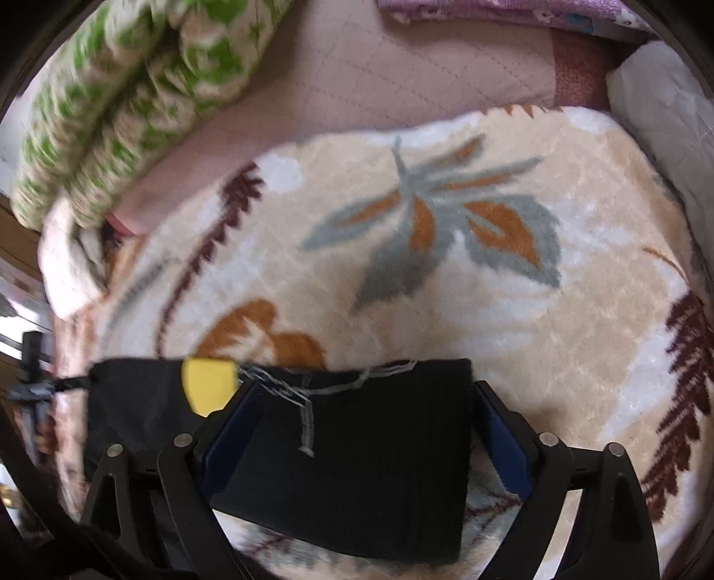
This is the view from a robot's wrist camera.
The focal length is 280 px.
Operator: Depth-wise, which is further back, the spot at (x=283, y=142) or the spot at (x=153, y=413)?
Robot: The spot at (x=283, y=142) is further away.
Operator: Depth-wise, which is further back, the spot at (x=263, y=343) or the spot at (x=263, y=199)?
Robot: The spot at (x=263, y=199) is further away.
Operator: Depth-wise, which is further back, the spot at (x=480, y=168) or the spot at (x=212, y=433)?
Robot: The spot at (x=480, y=168) is further away.
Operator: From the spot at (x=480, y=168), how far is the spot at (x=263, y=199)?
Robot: My estimate is 19cm.
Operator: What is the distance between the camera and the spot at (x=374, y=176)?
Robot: Somewhere near 19cm.
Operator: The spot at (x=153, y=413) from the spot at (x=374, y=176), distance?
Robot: My estimate is 28cm.
